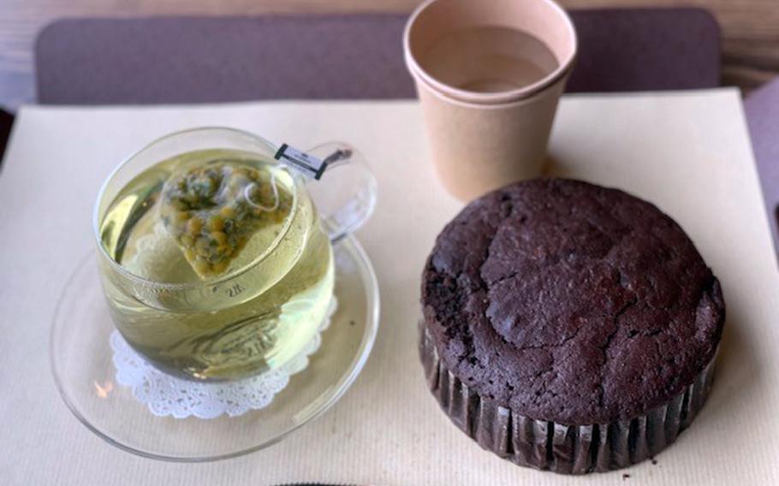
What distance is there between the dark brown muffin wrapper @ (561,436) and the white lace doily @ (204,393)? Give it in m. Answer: 0.149
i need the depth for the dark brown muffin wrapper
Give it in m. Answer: 0.524
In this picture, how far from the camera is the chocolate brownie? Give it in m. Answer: 0.530
